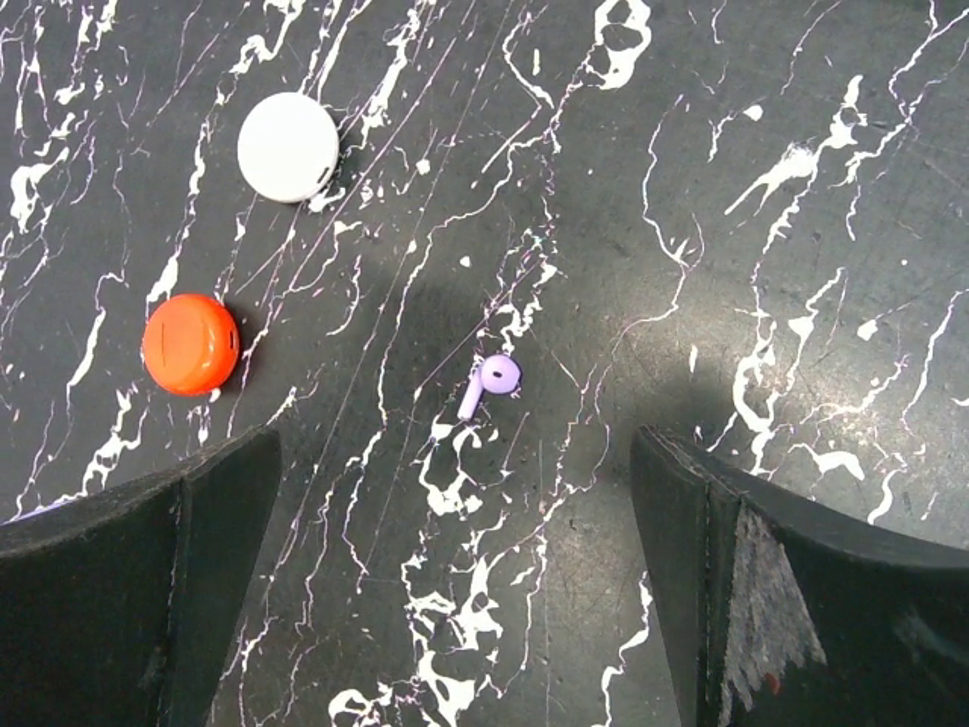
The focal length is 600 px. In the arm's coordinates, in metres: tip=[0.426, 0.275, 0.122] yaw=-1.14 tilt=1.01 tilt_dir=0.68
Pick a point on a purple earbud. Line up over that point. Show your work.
Purple earbud: pixel (500, 374)
Going straight down, the gripper lands at: (551, 429)
Error right in the image: about -0.019 m
Error up in the image: about 0.022 m
Image right, in the arm's axes = (cos(yaw), sin(yaw)) = (cos(-1.14), sin(-1.14)) = (0.418, -0.909)
Image up, in the arm's axes = (-sin(yaw), cos(yaw)) = (0.909, 0.418)
Move = error right * image right + error up * image up = -0.019 * (0.418, -0.909) + 0.022 * (0.909, 0.418) = (0.012, 0.026) m
New position = tip + move = (0.426, 0.275) + (0.012, 0.026) = (0.438, 0.301) m
Length of the move = sqrt(0.012^2 + 0.026^2) = 0.029 m
Already lined up (within 0.02 m)? 0.029 >= 0.02, so no
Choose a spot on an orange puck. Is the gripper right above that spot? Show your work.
Orange puck: pixel (190, 344)
Going straight down, the gripper lands at: (551, 429)
Error right in the image: about -0.167 m
Error up in the image: about 0.039 m
Image right, in the arm's axes = (cos(yaw), sin(yaw)) = (cos(-1.14), sin(-1.14)) = (0.418, -0.909)
Image up, in the arm's axes = (-sin(yaw), cos(yaw)) = (0.909, 0.418)
Move = error right * image right + error up * image up = -0.167 * (0.418, -0.909) + 0.039 * (0.909, 0.418) = (-0.034, 0.168) m
New position = tip + move = (0.426, 0.275) + (-0.034, 0.168) = (0.392, 0.443) m
Length of the move = sqrt((-0.034)^2 + 0.168^2) = 0.171 m
Lined up (within 0.02 m)? 0.171 >= 0.02, so no
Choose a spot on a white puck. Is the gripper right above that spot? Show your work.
White puck: pixel (288, 137)
Going straight down, the gripper lands at: (551, 429)
Error right in the image: about -0.113 m
Error up in the image: about 0.131 m
Image right, in the arm's axes = (cos(yaw), sin(yaw)) = (cos(-1.14), sin(-1.14)) = (0.418, -0.909)
Image up, in the arm's axes = (-sin(yaw), cos(yaw)) = (0.909, 0.418)
Move = error right * image right + error up * image up = -0.113 * (0.418, -0.909) + 0.131 * (0.909, 0.418) = (0.072, 0.157) m
New position = tip + move = (0.426, 0.275) + (0.072, 0.157) = (0.498, 0.432) m
Length of the move = sqrt(0.072^2 + 0.157^2) = 0.173 m
Lined up (within 0.02 m)? 0.173 >= 0.02, so no
